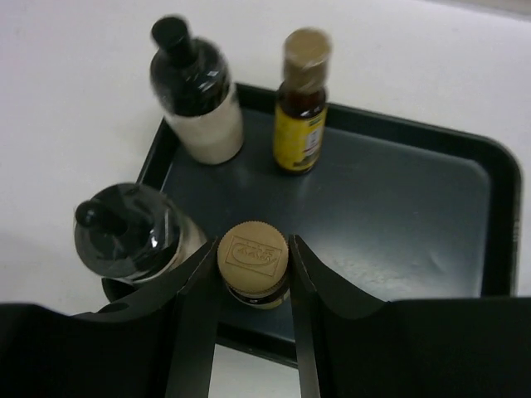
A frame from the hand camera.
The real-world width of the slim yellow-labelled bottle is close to 0.034 m.
